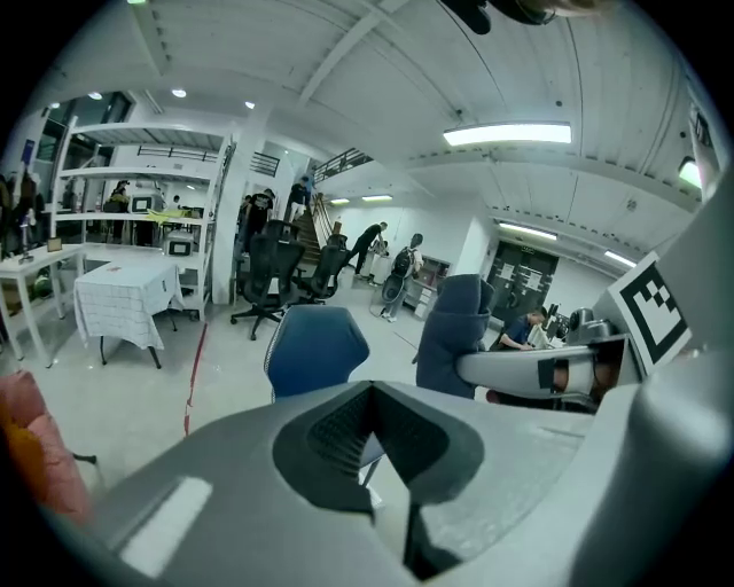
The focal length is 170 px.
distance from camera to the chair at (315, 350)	68 cm
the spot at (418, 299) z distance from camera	352 cm
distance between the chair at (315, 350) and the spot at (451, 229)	360 cm
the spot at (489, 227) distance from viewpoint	361 cm
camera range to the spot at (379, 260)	444 cm
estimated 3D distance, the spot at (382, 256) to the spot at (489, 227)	278 cm
